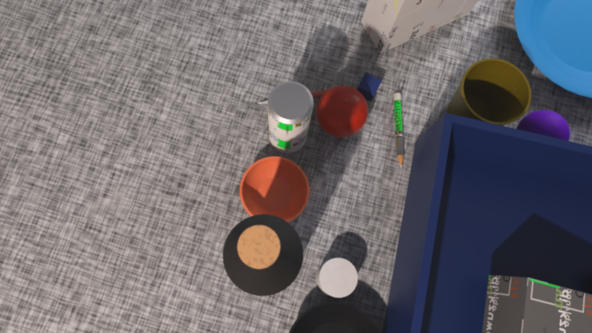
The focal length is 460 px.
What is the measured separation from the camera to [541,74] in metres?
0.69

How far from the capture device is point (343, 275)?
22.46 inches

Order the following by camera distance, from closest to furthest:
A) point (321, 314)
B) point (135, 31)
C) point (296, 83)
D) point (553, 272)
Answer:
point (296, 83), point (321, 314), point (553, 272), point (135, 31)

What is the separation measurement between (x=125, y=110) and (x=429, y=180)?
16.85 inches

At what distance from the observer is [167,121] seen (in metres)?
0.65

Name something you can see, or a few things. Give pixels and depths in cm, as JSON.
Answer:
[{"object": "cup", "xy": [492, 93], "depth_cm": 65.5}, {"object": "cube", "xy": [369, 86], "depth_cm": 64.9}, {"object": "cylinder", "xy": [337, 277], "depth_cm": 57.0}, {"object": "can", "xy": [289, 115], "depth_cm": 52.0}]

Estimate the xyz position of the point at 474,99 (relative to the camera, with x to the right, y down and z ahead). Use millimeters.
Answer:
(264, -99, 676)

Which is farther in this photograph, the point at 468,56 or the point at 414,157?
the point at 468,56

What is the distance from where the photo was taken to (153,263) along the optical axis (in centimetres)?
60.6

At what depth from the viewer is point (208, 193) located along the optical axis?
2.068 ft

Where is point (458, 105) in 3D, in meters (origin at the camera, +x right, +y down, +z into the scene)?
(0.217, -0.081, 0.611)

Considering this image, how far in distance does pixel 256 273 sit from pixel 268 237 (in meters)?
0.07

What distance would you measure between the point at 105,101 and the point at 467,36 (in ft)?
1.80

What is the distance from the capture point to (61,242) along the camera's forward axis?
607 mm

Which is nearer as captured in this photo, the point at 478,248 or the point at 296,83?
the point at 296,83

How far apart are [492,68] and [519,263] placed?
268 millimetres

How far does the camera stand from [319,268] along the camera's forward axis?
1.970 feet

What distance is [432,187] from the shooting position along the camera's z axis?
20.77 inches
